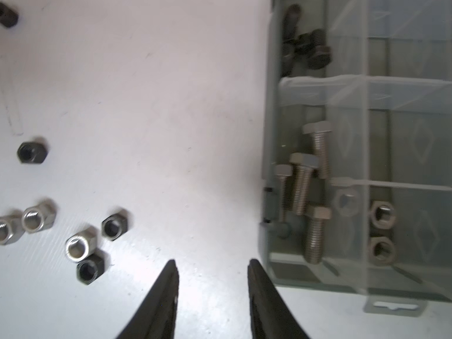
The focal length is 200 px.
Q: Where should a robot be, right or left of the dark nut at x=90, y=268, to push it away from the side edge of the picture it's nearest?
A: Left.
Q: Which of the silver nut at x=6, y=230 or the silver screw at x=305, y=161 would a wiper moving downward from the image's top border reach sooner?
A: The silver screw.
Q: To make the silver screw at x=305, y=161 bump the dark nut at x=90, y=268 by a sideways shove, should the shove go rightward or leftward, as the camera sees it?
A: Leftward.
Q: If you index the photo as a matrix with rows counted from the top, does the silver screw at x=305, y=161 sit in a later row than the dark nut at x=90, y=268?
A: No.
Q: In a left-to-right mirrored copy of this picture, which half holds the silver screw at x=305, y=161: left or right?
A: Left.
